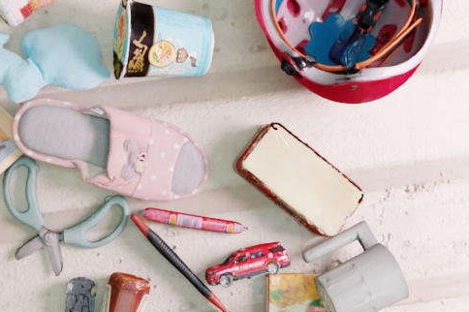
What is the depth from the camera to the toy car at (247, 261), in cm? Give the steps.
Opposite edges: (204, 274), (287, 253)
Physical span across the line of sight: about 11.8 cm
Span in pixels = sqrt((287 - 204)^2 + (274 - 253)^2) = 86 px
Focal length: about 890 px
Distance = focal length * physical span / span in pixels = 890 * 11.8 / 86 = 122.1 cm
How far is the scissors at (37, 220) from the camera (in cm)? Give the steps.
Opposite edges: (2, 178), (124, 228)
Physical span across the line of sight: about 18.0 cm
Span in pixels = sqrt((124 - 2)^2 + (228 - 178)^2) = 132 px
Distance = focal length * physical span / span in pixels = 890 * 18.0 / 132 = 121.4 cm
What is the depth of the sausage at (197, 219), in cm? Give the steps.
Opposite edges: (138, 213), (244, 230)
Physical span across the line of sight: about 14.9 cm
Span in pixels = sqrt((244 - 138)^2 + (230 - 213)^2) = 107 px
Distance = focal length * physical span / span in pixels = 890 * 14.9 / 107 = 123.9 cm
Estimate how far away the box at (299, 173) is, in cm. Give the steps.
Opposite edges: (250, 140), (348, 219)
Physical span across the line of sight: about 17.2 cm
Span in pixels = sqrt((348 - 250)^2 + (219 - 140)^2) = 126 px
Distance = focal length * physical span / span in pixels = 890 * 17.2 / 126 = 121.5 cm
